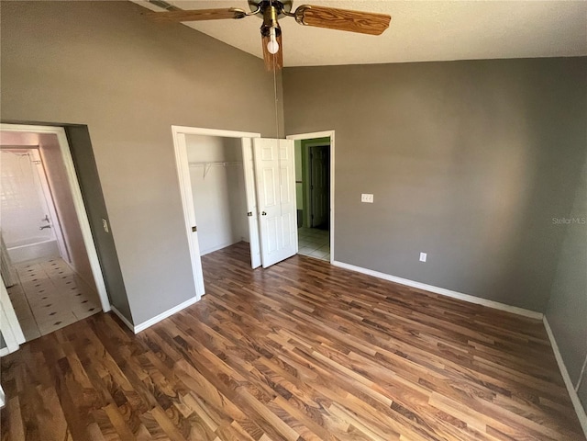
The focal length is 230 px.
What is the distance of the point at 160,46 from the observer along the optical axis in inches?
86.1

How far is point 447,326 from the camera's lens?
2.35 m

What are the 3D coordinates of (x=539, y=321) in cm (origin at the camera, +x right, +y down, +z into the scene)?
(255, 104, 239)

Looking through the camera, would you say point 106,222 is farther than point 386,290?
No

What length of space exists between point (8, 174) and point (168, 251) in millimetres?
3901

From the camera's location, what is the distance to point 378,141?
9.68 ft

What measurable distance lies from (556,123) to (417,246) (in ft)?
5.48

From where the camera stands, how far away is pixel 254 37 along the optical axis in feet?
8.27

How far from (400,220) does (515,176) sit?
1.17 metres

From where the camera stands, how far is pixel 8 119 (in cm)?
154

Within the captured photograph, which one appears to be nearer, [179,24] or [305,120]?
[179,24]

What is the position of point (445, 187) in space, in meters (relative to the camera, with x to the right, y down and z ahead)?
(1.73, -0.37, 2.63)

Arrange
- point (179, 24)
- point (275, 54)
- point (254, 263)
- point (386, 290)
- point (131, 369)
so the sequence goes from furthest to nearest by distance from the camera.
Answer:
point (254, 263), point (386, 290), point (179, 24), point (131, 369), point (275, 54)

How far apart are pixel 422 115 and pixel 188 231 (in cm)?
299

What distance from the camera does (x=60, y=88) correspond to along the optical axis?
1700 mm

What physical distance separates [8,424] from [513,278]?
14.5 ft

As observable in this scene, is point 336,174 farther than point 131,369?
Yes

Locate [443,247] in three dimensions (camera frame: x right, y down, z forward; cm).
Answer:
(181, 33, 278)

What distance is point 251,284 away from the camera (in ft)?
10.6

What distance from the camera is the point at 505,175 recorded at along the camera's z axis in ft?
7.55

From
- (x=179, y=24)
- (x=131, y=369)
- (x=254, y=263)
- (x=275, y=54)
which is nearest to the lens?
(x=275, y=54)

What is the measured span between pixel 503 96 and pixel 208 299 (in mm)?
3832

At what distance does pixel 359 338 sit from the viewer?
2229 millimetres
